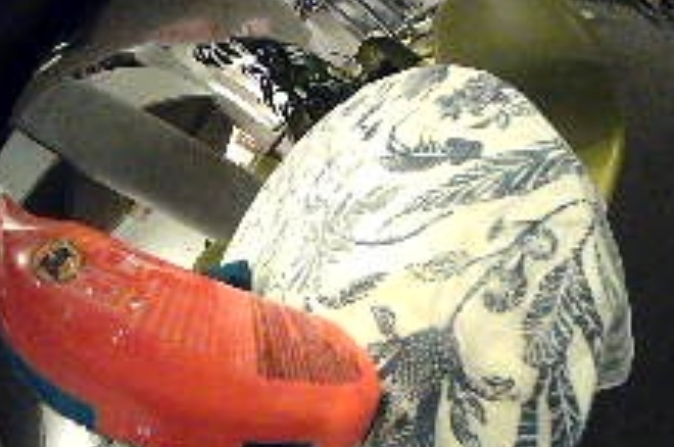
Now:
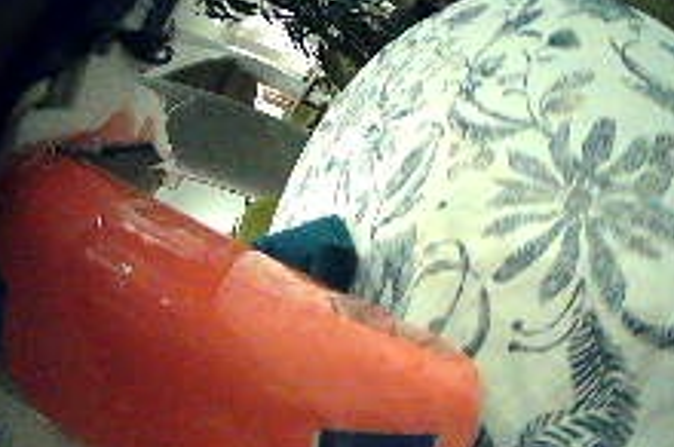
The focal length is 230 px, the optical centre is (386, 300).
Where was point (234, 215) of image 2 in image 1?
[196, 253]
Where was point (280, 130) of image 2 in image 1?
[242, 178]
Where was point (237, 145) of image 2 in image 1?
[201, 188]
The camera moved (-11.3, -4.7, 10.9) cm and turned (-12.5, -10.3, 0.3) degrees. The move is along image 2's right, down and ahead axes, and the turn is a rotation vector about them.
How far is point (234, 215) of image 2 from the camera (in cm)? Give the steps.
Same point in image 1: (196, 253)
Lens distortion: too large to triangulate
Depth by eye ≈ 479.9 cm
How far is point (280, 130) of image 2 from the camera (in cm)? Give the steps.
Same point in image 1: (242, 178)
Lens distortion: too large to triangulate
Depth by eye ≈ 129.6 cm
